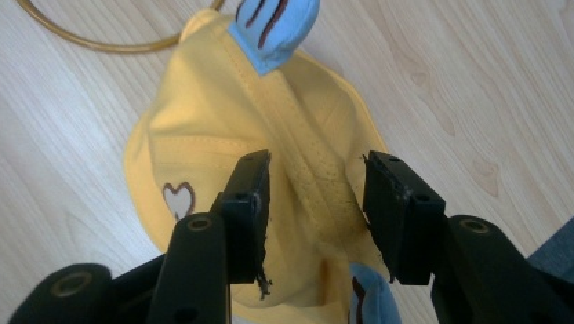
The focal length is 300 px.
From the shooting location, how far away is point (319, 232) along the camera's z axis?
0.291ft

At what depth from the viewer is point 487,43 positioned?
275 millimetres

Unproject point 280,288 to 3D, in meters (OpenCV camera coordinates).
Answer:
(-0.002, 0.043, 0.100)

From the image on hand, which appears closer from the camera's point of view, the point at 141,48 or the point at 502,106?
the point at 141,48

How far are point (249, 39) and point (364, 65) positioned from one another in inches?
7.11

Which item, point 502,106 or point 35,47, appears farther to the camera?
point 502,106

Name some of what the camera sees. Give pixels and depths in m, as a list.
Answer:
- wood-grain table (480,87): 0.271 m
- soft yellow cloth hat (224,155): 0.117 m

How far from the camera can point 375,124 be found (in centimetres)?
24.9

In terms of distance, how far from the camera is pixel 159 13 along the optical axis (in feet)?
0.736

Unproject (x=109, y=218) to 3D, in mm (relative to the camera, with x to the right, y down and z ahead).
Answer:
(-125, 40, 211)

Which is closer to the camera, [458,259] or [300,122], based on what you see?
[458,259]

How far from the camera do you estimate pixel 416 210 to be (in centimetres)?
7.2

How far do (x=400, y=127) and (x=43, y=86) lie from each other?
27.2 centimetres

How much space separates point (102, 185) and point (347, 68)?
0.207m

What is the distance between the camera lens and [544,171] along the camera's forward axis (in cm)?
27.9

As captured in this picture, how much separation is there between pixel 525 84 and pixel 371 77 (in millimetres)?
155

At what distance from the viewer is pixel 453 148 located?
26.3 cm

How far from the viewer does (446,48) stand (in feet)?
0.876
